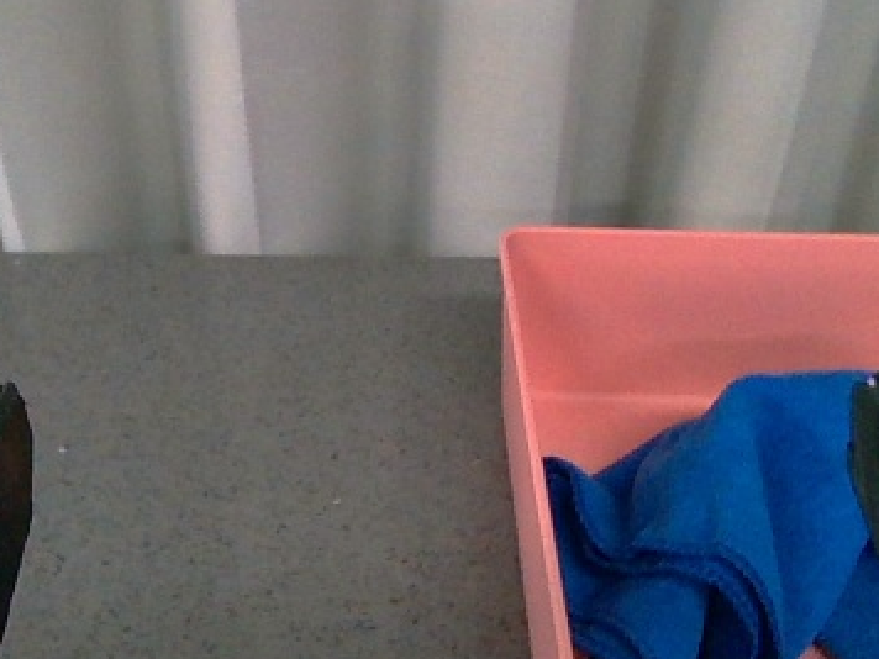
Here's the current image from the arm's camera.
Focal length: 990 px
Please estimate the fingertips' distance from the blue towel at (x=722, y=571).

roughly 308 mm

